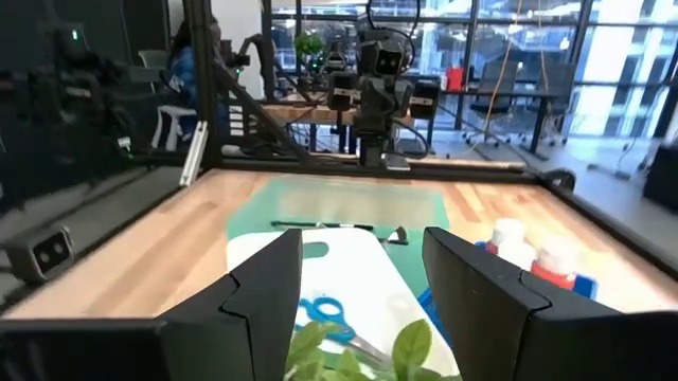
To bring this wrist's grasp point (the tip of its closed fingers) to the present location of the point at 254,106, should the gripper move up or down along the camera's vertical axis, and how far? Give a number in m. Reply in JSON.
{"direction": "up", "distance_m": 0.192}

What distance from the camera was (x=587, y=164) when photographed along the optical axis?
13.014ft

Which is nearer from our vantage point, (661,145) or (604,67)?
(661,145)

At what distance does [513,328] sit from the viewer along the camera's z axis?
2.64 inches

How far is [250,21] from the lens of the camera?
284.0 cm

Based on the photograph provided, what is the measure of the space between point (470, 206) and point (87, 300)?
574 mm

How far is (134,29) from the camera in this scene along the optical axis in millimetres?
3003

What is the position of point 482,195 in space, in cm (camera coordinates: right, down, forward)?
(28.8, 1.4, 68.1)

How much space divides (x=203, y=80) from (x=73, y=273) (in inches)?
17.75

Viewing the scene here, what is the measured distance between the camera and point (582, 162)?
4.02 meters

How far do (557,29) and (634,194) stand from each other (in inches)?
86.62

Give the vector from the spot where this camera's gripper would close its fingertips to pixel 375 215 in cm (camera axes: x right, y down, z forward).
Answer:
(5.4, 2.7, 47.0)

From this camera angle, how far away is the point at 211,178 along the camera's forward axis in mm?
736

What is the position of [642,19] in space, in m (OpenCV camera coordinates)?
(3.567, -1.969, 4.002)

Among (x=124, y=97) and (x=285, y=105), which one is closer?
(x=124, y=97)

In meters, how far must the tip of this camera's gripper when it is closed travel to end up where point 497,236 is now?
0.25

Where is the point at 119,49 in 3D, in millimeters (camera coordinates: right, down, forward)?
(-1840, -1177, 2894)

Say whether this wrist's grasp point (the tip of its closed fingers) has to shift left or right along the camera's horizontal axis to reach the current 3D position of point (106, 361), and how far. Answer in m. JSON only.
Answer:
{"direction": "left", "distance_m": 0.035}

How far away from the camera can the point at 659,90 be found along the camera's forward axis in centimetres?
418.6

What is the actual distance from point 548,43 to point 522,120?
3.111 ft

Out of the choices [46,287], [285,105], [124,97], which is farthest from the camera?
[285,105]

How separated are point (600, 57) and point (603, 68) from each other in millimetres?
137

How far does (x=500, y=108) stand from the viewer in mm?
4560

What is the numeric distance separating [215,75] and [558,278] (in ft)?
2.26

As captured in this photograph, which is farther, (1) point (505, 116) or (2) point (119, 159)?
(1) point (505, 116)

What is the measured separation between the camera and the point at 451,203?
63.6 centimetres

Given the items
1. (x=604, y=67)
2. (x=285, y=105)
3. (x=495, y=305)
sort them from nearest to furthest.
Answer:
(x=495, y=305) → (x=285, y=105) → (x=604, y=67)
